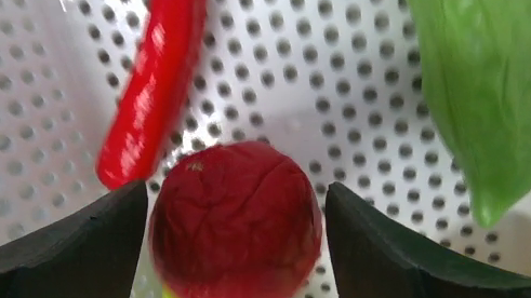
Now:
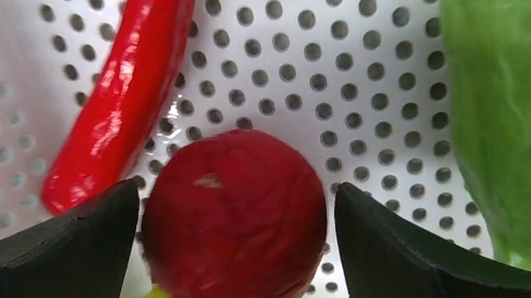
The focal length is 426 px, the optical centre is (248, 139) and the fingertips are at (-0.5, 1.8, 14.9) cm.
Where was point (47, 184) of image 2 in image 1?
[93, 169]
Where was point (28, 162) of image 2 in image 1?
[77, 154]
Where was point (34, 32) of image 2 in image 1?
[78, 33]
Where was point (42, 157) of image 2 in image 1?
[88, 150]
